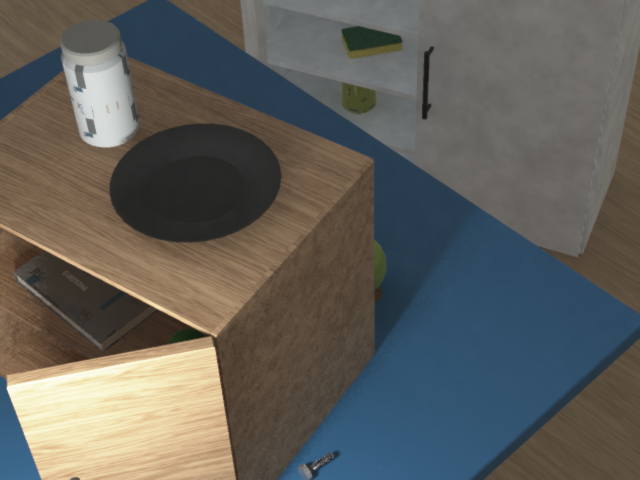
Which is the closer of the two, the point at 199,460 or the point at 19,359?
the point at 199,460

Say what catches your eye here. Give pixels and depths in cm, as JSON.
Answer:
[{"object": "bolt", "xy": [312, 467], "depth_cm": 130.2}, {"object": "plate", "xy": [195, 183], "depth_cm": 117.3}]

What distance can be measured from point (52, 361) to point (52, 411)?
381mm

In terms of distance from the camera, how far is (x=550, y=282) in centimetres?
149.0

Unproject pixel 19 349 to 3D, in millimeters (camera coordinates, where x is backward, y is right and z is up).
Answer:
(-1434, -362, -132)

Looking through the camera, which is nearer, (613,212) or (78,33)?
(78,33)

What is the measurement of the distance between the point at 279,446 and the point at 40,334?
14.27 inches

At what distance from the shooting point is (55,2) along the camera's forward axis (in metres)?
3.215

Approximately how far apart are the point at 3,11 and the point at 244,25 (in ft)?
3.542

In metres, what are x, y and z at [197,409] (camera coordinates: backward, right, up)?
(-1.095, -0.113, -0.156)

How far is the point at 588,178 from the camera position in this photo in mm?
2347

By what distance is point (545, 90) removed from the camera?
2.240 metres

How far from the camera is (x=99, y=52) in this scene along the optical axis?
1.133 meters

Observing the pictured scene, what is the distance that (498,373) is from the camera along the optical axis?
1396 mm

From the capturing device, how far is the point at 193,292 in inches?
42.56

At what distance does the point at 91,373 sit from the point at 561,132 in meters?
1.467

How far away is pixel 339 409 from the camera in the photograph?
4.490 ft

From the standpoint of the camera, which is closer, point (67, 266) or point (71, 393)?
point (71, 393)
